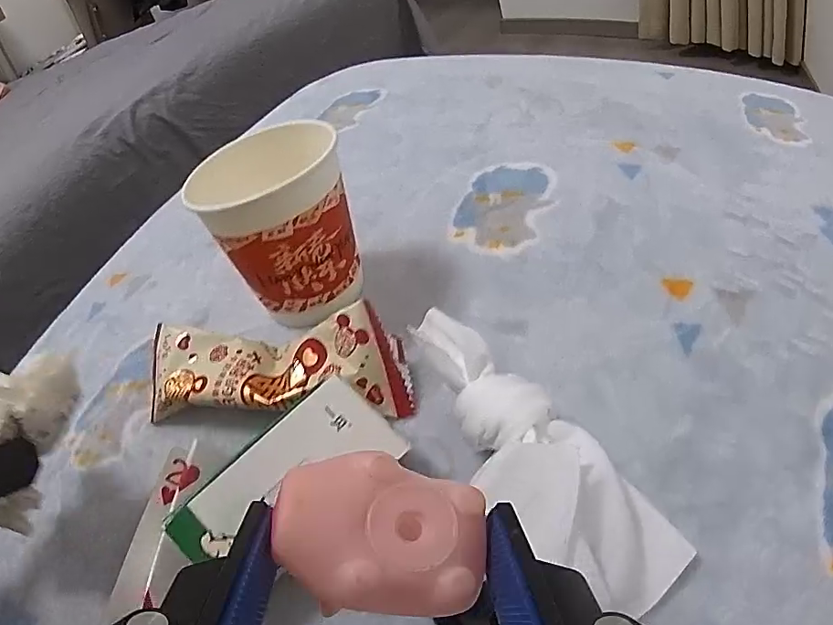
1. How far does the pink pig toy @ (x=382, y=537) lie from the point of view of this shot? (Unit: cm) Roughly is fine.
10 cm
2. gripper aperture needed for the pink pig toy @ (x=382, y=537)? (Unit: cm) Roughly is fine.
4 cm
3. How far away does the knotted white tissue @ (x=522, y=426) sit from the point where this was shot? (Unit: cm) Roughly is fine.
18 cm
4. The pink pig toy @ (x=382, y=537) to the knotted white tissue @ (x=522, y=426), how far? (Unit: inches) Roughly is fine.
4 in
